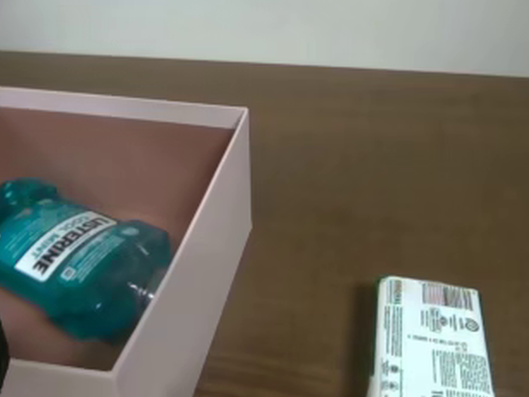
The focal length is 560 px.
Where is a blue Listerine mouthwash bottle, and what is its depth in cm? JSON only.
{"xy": [79, 260], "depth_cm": 30.2}
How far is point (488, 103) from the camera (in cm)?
55.2
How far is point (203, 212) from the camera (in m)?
0.256
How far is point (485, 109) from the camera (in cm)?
54.1
